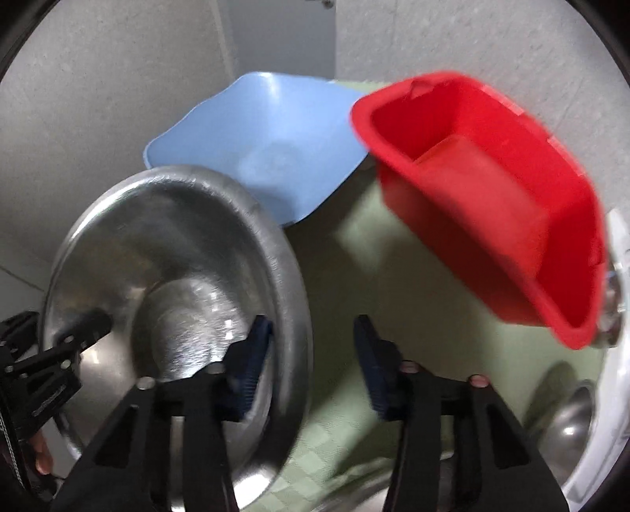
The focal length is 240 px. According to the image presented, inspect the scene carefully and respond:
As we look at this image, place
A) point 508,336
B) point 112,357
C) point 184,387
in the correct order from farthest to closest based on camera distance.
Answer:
point 508,336 > point 112,357 > point 184,387

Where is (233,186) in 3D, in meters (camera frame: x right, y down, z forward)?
(-0.042, -0.041, 0.124)

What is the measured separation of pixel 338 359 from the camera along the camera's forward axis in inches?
7.41

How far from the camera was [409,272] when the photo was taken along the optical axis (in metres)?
0.21

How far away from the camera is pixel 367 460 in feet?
0.49

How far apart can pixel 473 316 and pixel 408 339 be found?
0.07 m

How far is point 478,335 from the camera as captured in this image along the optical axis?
0.18m

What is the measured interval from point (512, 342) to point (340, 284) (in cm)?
19.4

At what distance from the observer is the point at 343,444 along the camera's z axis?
0.16 metres

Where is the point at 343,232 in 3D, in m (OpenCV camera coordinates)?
(0.032, -0.028, 0.234)

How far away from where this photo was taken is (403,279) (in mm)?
211

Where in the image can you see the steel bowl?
(177, 256)

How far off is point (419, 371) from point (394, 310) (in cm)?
13.6

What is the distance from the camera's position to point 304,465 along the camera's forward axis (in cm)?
15.2

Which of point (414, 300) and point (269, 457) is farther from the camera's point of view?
point (414, 300)

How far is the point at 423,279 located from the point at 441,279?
0.02 m

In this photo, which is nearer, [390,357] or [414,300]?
[390,357]

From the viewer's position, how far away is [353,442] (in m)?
0.16
